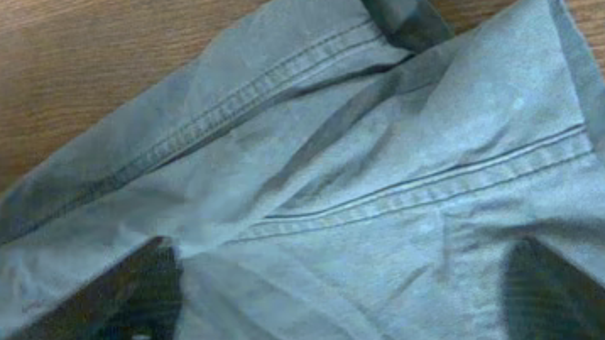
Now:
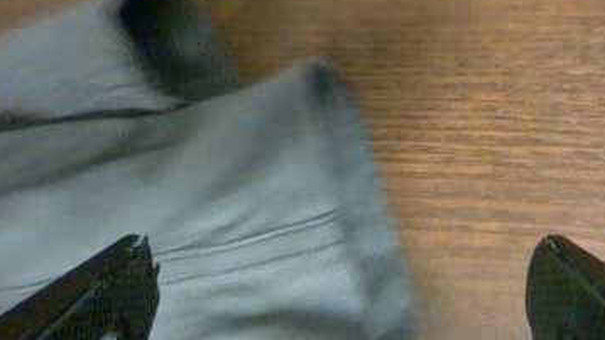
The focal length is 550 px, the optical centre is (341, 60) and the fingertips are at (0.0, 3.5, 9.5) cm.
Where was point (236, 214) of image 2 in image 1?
[489, 135]
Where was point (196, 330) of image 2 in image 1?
[468, 242]
